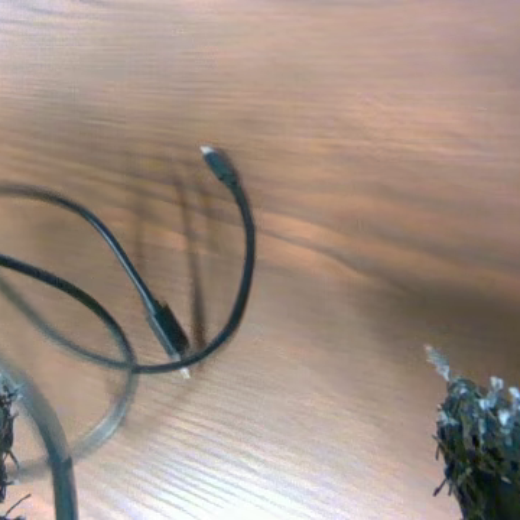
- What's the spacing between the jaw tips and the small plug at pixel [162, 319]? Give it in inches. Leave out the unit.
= 7.3
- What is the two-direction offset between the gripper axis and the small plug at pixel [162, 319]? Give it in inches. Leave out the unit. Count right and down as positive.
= (-1.2, 3.1)
